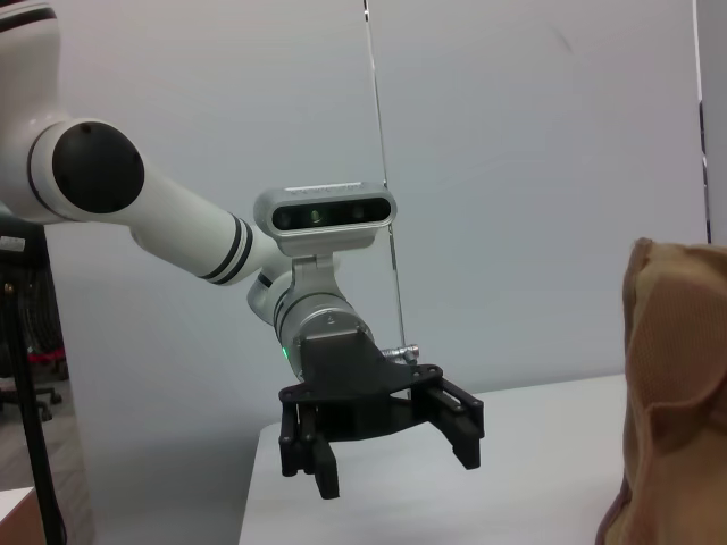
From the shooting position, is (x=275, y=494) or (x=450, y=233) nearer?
(x=275, y=494)

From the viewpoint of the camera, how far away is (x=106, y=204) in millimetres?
456

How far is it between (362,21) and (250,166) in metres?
0.217

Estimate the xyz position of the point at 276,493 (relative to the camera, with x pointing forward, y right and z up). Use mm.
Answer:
(673, -92, -214)

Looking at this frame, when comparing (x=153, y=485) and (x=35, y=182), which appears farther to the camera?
(x=153, y=485)

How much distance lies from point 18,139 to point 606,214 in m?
0.674

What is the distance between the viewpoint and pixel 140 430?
85.9 centimetres

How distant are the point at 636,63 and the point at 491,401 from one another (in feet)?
1.481

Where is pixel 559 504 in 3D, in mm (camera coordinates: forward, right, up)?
(595, 161, -198)

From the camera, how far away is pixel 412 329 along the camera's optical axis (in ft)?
2.864

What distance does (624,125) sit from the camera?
858 millimetres

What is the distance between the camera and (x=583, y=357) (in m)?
0.889

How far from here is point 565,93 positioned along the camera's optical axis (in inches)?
33.33

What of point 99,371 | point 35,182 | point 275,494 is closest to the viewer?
point 35,182

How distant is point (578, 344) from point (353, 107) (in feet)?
1.356

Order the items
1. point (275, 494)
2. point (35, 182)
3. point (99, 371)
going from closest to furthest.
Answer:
1. point (35, 182)
2. point (275, 494)
3. point (99, 371)

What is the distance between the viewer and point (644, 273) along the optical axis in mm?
320

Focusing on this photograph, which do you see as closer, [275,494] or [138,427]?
[275,494]

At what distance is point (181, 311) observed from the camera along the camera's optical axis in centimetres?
84.3

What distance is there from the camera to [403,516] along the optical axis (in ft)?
1.982

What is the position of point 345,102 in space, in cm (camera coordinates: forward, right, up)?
(82.6, -3.0, 20.6)

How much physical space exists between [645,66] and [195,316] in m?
0.630

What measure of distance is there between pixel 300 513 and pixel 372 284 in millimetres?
318
